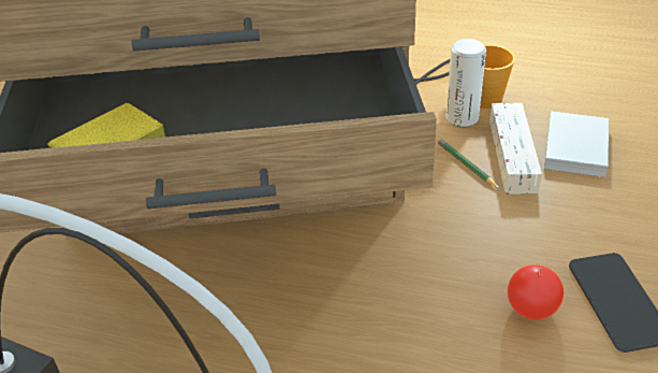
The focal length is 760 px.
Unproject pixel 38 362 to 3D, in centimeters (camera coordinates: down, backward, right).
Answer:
(16.9, -73.1, -27.9)

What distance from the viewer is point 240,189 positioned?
704 millimetres

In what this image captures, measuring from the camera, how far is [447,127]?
122.4 cm

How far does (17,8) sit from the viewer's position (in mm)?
719

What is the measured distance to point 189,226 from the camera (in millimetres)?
1066

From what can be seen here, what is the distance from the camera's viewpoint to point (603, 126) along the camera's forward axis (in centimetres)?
117.2

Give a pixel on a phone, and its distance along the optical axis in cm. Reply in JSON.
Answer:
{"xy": [620, 302], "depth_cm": 91.3}

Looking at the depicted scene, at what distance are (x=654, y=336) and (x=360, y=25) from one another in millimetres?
497

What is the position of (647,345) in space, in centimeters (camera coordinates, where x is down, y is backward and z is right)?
(18.5, -86.2, 37.1)

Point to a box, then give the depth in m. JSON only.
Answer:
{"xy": [514, 148], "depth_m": 1.112}

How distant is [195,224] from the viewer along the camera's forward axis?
3.494 ft

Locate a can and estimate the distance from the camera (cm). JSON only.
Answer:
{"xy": [465, 82], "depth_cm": 116.4}

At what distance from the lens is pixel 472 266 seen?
983 mm

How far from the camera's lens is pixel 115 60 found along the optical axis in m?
0.764
